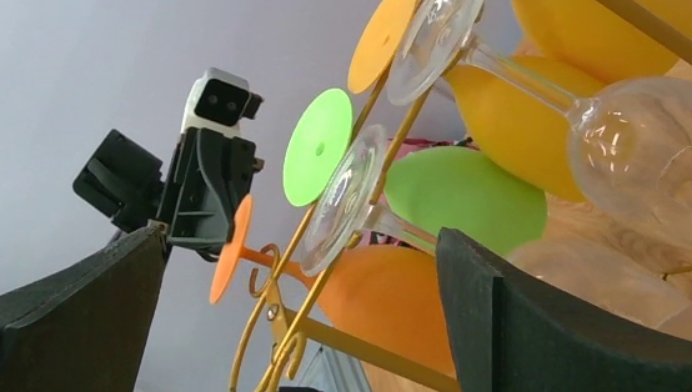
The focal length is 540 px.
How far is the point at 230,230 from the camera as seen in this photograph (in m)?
0.38

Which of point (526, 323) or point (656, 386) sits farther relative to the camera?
point (526, 323)

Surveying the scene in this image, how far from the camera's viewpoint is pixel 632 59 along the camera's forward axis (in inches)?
11.84

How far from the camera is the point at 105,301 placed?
10.8 centimetres

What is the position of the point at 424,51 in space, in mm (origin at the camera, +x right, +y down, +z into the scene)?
(32, -59, 219)

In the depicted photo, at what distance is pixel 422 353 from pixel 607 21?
0.21 m

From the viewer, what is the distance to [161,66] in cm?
81.9

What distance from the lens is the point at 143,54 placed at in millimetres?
808

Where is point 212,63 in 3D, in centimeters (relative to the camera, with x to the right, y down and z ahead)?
(-21.2, -21.2, 83.4)

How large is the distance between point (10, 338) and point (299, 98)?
826mm

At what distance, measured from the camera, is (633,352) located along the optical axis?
67mm

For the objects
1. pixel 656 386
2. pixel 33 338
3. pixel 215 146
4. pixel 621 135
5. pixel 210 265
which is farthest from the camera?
pixel 210 265

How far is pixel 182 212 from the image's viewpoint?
1.416 ft

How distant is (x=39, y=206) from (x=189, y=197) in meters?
0.54

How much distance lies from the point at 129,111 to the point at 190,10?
18.6cm

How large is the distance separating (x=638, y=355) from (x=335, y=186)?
7.18 inches

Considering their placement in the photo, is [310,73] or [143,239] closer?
[143,239]

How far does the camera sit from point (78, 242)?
2.866ft

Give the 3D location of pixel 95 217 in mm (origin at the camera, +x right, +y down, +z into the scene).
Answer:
(-413, 36, 867)

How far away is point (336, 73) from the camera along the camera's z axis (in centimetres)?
88.0

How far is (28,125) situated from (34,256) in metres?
0.22

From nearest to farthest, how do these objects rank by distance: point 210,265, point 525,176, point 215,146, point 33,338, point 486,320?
point 33,338 < point 486,320 < point 525,176 < point 215,146 < point 210,265

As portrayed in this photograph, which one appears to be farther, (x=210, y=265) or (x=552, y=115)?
(x=210, y=265)
